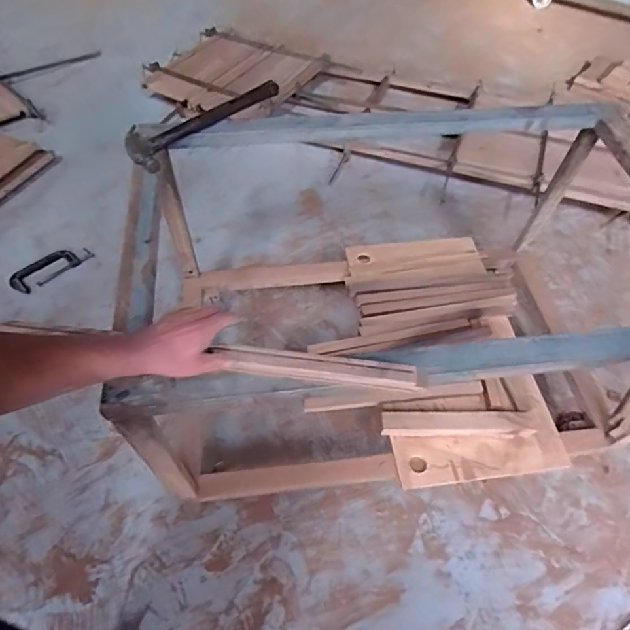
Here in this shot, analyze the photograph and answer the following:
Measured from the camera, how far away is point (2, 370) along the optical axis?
1.387ft

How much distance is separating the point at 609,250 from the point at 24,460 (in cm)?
215.9

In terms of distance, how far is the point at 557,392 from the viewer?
4.844ft

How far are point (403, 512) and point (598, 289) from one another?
45.90 inches

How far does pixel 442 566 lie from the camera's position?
1.192 metres

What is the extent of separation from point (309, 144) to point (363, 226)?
485 mm

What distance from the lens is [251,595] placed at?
113.7 cm

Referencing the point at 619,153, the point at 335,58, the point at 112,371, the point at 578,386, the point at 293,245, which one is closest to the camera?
the point at 112,371

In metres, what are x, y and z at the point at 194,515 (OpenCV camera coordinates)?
(-0.322, 0.538, 1.223)

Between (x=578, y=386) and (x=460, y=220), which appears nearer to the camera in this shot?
(x=578, y=386)

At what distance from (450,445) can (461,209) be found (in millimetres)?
1160

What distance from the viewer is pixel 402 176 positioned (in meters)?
2.019

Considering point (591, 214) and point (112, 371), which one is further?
point (591, 214)

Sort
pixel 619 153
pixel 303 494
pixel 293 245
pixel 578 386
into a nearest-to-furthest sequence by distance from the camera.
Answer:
pixel 619 153 < pixel 303 494 < pixel 578 386 < pixel 293 245

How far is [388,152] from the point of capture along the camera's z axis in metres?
2.017

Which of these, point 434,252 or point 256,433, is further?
point 434,252

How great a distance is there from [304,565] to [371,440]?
39.1cm

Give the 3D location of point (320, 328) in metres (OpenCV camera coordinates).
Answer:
(0.019, 0.045, 1.610)

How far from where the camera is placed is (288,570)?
1176mm

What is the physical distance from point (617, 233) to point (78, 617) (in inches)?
86.91

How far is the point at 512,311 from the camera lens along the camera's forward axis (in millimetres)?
1393

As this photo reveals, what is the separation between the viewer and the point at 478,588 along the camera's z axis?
45.80 inches

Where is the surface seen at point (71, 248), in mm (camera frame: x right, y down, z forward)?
(-922, -254, 1724)
